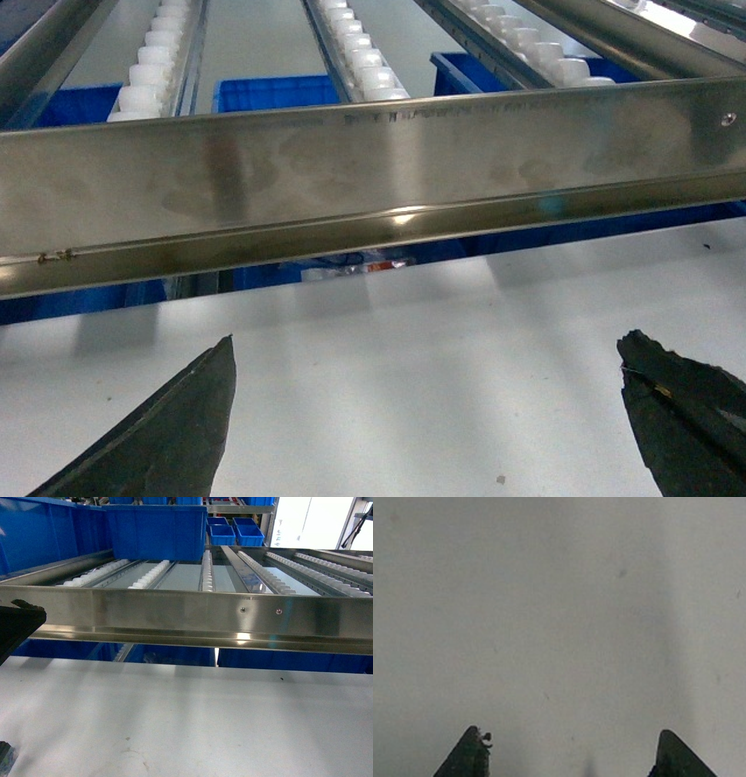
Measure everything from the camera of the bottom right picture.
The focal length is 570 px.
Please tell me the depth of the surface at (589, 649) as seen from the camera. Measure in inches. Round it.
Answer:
Estimated at 5 inches.
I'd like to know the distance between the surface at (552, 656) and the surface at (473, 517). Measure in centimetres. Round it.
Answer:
Looks like 4 centimetres.
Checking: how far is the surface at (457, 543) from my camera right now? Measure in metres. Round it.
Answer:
Close to 0.14 metres.
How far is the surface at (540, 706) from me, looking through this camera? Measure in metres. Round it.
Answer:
0.13 metres.
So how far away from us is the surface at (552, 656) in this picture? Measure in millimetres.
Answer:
About 137 millimetres from the camera.
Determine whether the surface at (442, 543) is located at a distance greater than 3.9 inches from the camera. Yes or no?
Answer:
yes
